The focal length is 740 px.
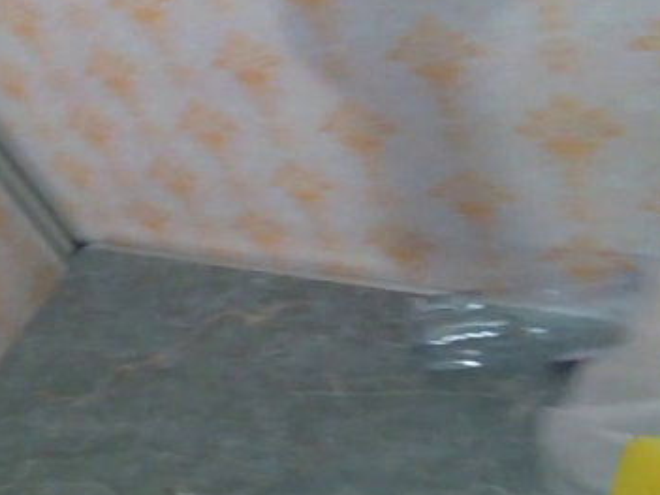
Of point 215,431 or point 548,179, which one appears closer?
point 548,179

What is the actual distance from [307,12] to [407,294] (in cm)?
26.1

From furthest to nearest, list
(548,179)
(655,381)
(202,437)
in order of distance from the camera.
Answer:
(202,437) > (548,179) > (655,381)

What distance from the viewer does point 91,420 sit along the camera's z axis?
645 millimetres

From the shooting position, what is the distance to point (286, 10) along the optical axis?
0.477 metres

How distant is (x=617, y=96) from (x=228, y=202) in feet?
1.172

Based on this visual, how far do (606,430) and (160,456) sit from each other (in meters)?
0.468

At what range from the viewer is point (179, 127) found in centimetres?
62.1

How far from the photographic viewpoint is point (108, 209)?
2.570 ft

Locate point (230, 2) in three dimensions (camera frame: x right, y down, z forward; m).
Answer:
(-0.068, -0.168, 0.490)

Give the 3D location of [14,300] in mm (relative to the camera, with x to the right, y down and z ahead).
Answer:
(-360, 61, 808)

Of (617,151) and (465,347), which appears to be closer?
(617,151)

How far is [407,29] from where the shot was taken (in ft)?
1.493

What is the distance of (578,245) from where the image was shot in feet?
1.789

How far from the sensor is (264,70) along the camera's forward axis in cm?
52.9

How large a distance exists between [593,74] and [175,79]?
310 millimetres

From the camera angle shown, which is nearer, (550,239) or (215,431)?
(550,239)

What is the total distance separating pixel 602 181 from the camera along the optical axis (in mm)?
491

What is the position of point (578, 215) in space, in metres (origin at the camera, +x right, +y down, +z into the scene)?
(0.167, -0.023, 0.522)

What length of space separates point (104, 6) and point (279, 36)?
0.151 meters

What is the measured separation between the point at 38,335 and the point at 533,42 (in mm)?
562

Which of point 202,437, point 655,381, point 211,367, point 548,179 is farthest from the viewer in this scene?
point 211,367

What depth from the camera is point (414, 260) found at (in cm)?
63.3
